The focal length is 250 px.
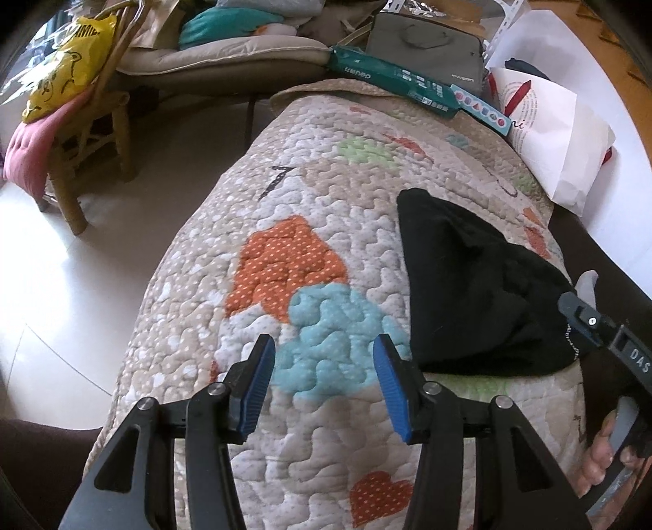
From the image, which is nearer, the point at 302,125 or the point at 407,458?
the point at 407,458

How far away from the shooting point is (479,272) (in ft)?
0.720

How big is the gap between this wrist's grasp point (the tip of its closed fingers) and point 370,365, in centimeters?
4.5

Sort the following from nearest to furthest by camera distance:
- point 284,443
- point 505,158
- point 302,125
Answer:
point 284,443
point 302,125
point 505,158

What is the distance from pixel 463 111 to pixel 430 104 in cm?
14.7

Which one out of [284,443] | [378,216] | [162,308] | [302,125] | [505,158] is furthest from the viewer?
[505,158]

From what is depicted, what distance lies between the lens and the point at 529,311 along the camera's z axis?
0.180 meters

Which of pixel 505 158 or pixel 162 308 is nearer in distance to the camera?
pixel 162 308

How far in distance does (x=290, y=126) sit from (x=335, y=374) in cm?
33.2

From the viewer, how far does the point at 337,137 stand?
1.024 feet

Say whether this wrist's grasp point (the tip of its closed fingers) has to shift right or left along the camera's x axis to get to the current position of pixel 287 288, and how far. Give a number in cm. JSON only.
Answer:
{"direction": "left", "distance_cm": 2.5}

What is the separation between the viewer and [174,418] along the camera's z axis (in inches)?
2.45

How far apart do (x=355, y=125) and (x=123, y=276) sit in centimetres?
57.4

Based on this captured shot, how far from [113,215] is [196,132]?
20.04 inches

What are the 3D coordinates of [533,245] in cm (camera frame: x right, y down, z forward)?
(39.4, -5.5, 35.0)

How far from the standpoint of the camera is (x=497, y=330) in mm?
158

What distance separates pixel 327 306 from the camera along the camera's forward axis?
170mm

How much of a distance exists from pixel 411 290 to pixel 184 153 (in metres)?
0.891

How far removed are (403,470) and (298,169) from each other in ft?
0.925

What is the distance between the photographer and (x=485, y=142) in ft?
1.623

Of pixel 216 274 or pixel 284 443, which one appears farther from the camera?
pixel 216 274

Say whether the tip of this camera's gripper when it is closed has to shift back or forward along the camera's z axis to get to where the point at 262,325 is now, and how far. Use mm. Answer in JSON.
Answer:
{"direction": "forward", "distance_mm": 21}

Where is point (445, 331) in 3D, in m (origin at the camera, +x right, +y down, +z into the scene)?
(0.081, 0.038, 0.152)

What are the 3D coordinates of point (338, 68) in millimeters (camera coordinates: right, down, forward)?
(32, -464, 425)

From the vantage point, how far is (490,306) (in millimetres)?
182

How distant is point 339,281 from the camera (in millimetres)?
185

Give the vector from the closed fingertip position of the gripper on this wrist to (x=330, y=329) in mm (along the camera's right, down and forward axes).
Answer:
(4, 1, 30)
